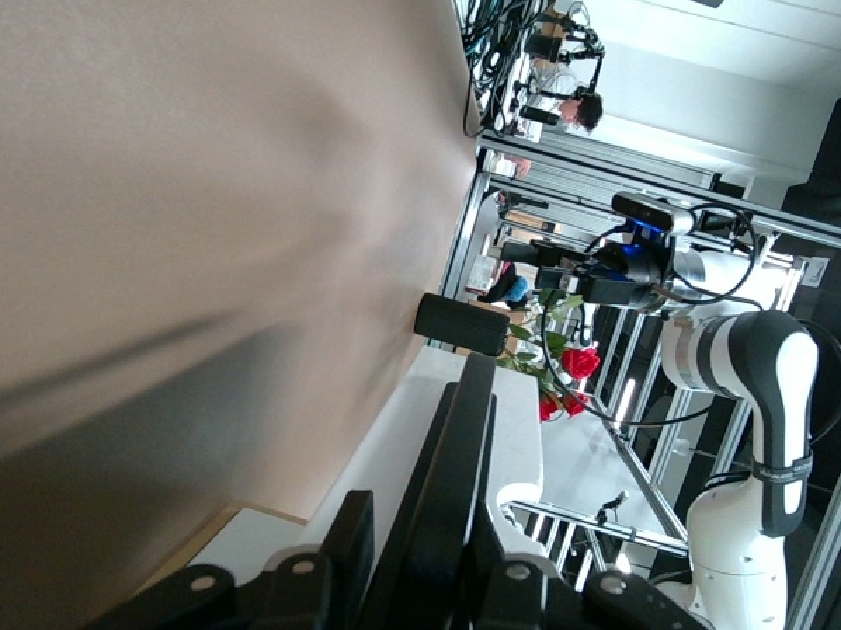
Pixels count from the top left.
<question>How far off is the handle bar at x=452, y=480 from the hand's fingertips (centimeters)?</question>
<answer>2.4 cm</answer>
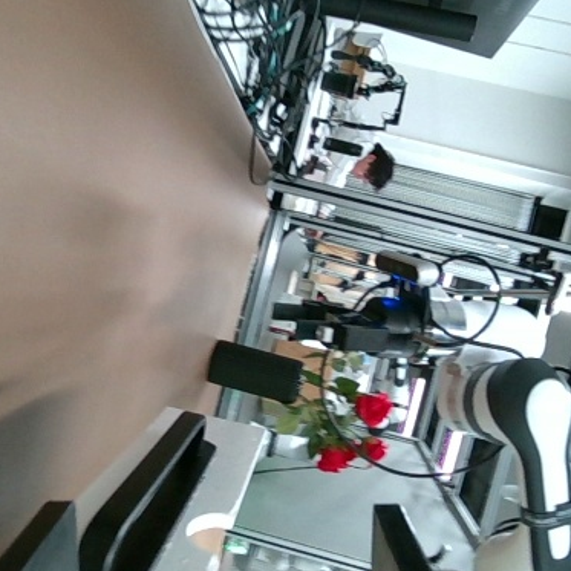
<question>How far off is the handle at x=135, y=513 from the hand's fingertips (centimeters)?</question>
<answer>10.1 cm</answer>
